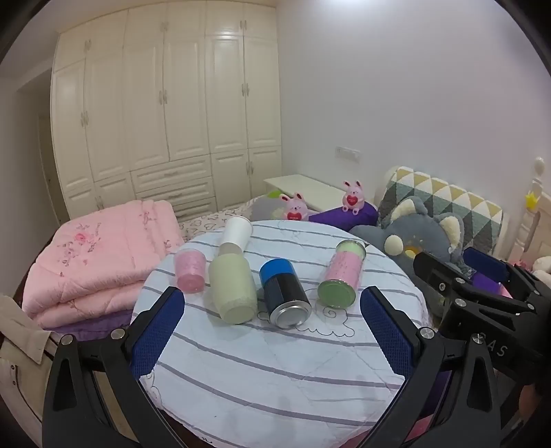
Hit the pink cup located at 190,262 from its right side, as seen in the image: would it move toward the picture's middle? Answer: No.
To nest the pink cup located at 190,262 onto the blue cap located at 276,266, which horizontal direction must the pink cup located at 190,262 move as the camera sees it: left or right? Answer: Right.
